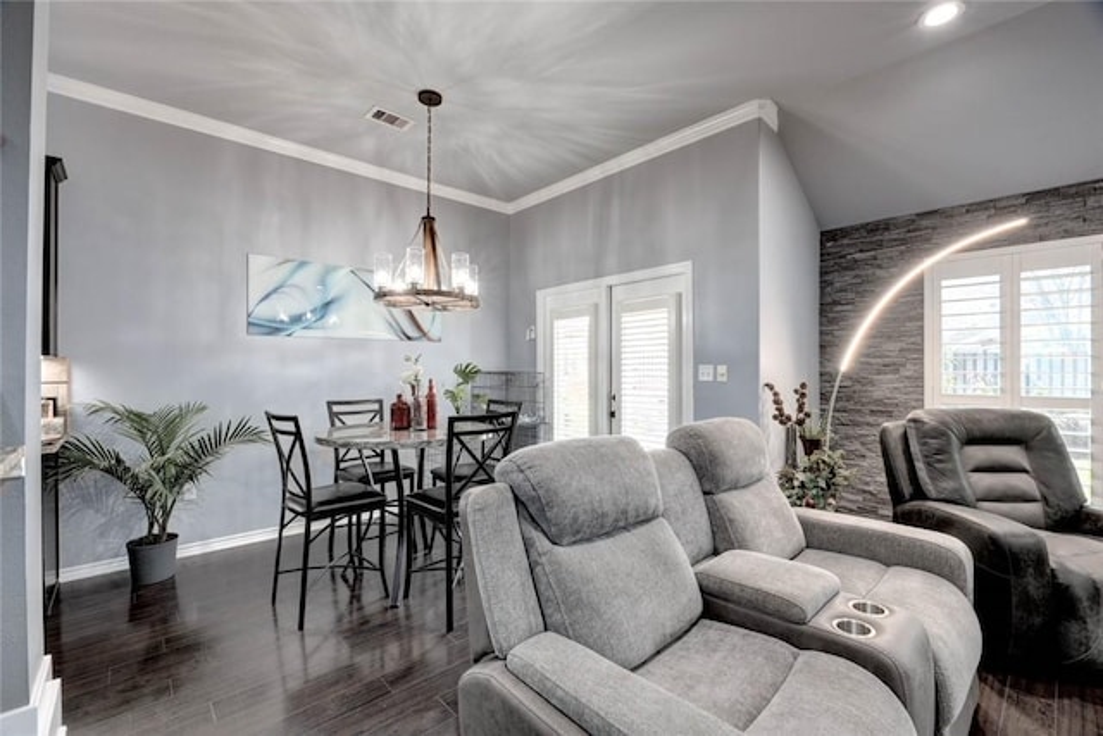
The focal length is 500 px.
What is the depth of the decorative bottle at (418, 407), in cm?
333.9
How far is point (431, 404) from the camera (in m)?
3.381
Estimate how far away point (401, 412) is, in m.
3.199
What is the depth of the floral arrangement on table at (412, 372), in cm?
334.6
